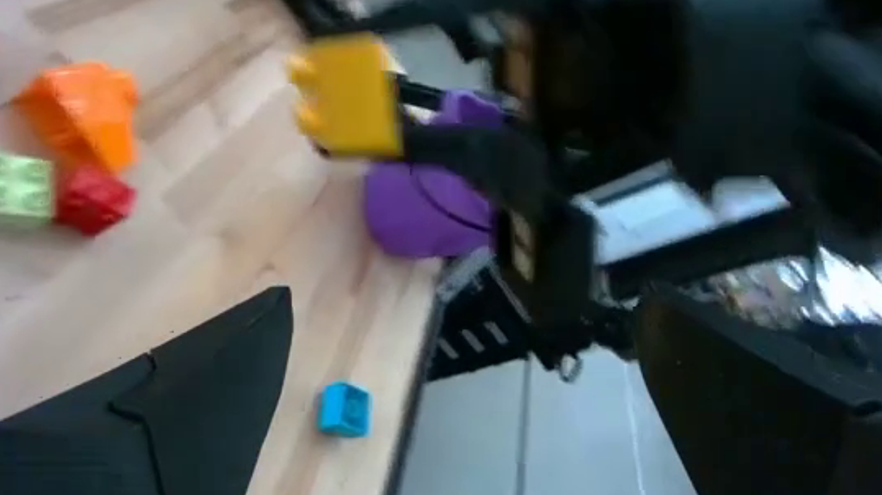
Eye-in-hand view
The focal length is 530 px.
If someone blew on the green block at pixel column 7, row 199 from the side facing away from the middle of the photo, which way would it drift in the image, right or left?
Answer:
right
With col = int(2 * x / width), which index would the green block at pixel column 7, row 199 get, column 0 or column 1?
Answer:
column 0
